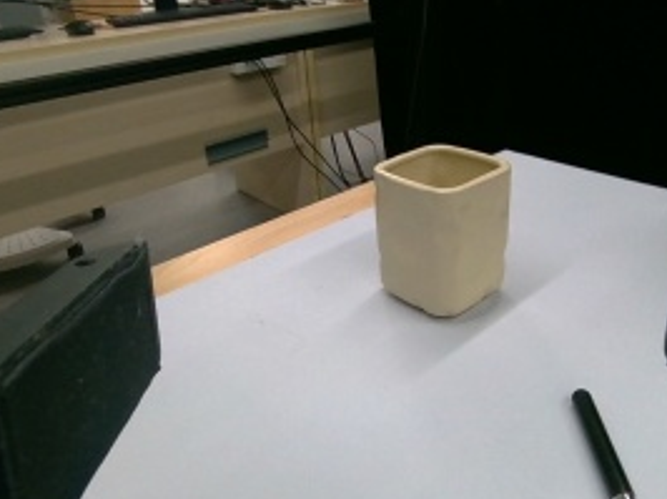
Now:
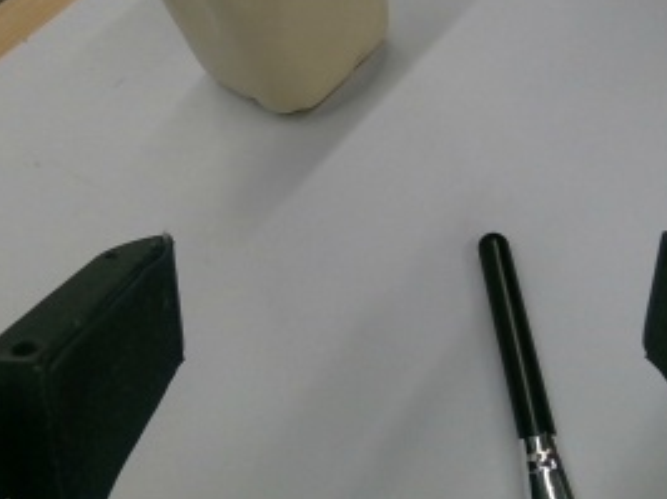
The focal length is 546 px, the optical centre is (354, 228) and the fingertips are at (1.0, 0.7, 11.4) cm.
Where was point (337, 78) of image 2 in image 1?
[472, 301]
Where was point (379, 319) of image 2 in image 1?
[506, 432]
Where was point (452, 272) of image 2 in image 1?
[554, 411]
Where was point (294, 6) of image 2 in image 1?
[465, 249]
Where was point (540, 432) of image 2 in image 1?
[626, 491]
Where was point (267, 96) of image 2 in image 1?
[430, 302]
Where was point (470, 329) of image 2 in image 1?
[568, 445]
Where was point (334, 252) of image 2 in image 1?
[472, 393]
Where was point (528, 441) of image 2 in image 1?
[617, 498]
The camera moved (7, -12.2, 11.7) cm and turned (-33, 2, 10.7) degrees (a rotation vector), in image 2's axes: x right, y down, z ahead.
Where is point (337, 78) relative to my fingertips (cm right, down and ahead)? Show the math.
Match in image 1: (472, 301)
Lens distortion: small
Corrected for the turn = (472, 301) rotated by (33, -2, -10.7) degrees = (444, -54)
Disparity in y = -54 − 78 = -132 px
Pixels from centre = -54 − 228 = -282 px
Depth = (focal length × move down − pixels from centre × move ahead) / disparity = (546 × (-12.2) − (-282) × 11.7) / (-132) = (-6661.2 − (-3299.4)) / (-132) = -3361.8 / (-132) = 25.5 cm
Right of the camera = (x − centre x) × depth / focal length = (337 − 354) × 25.5 / 546 = -0.8 cm
Down from the camera = (y − centre y) × depth / focal length = (78 − 228) × 25.5 / 546 = -7.0 cm
From the fingertips = (right, down, depth) − fingertips = (-0.8, -7.0, 25.5) − (1.0, 0.7, 11.4) = (-1.8, -7.7, 14.1) cm
Would closing now pinch that exact spot? no
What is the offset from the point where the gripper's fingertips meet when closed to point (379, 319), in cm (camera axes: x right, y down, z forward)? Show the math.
Match in image 1: (506, 432)
Lens distortion: small
Corrected for the turn = (506, 432) rotated by (33, -2, -10.7) degrees = (486, 79)
Disparity in y = 79 − 319 = -240 px
Pixels from centre = 79 − 228 = -149 px
Depth = (focal length × move down − pixels from centre × move ahead) / disparity = (546 × (-12.2) − (-149) × 11.7) / (-240) = (-6661.2 − (-1743.3)) / (-240) = -4917.9 / (-240) = 20.5 cm
Right of the camera = (x − centre x) × depth / focal length = (379 − 354) × 20.5 / 546 = 0.9 cm
Down from the camera = (y − centre y) × depth / focal length = (319 − 228) × 20.5 / 546 = 3.4 cm
From the fingertips = (right, down, depth) − fingertips = (0.9, 3.4, 20.5) − (1.0, 0.7, 11.4) = (-0.1, 2.7, 9.1) cm
Would closing now pinch that exact spot? no
